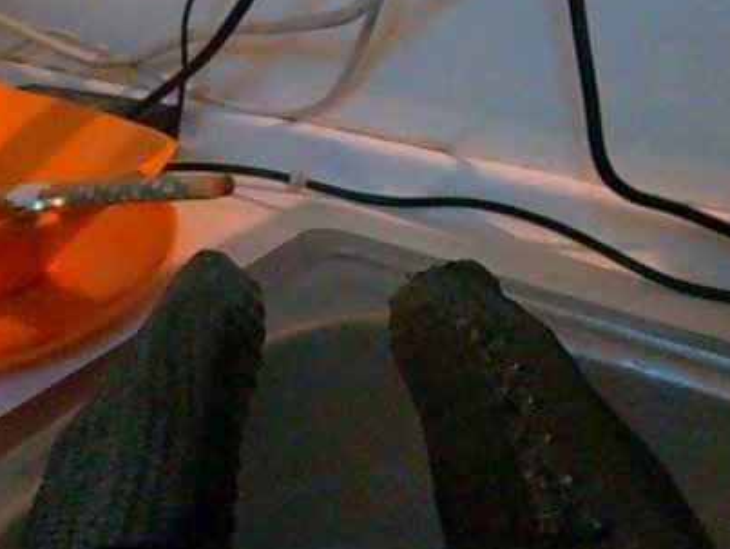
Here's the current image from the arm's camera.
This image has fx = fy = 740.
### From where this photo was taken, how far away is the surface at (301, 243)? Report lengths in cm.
37.8 cm.

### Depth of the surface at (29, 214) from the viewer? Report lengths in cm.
Looks like 22.1 cm.

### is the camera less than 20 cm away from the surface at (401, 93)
no

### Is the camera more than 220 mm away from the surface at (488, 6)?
yes

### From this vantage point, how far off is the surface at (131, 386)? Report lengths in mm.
Roughly 69 mm from the viewpoint.

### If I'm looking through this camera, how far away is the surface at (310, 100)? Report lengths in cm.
43.2 cm or so.

